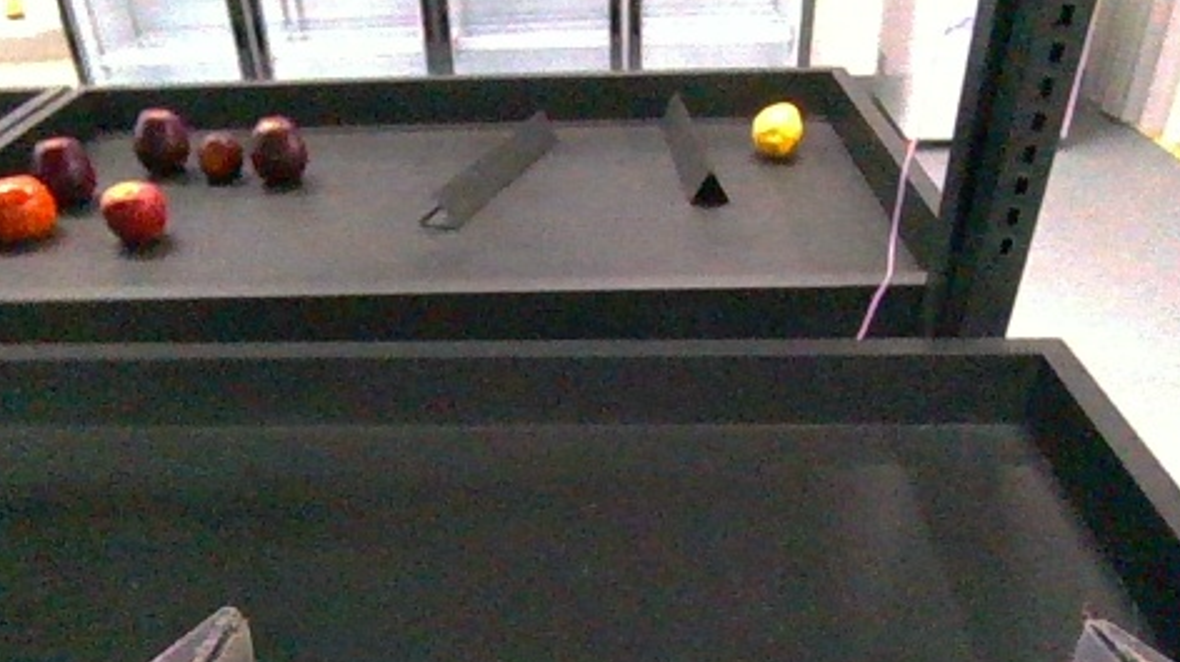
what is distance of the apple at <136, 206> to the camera Estimated at 1.171 m.
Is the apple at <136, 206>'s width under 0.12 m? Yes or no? yes
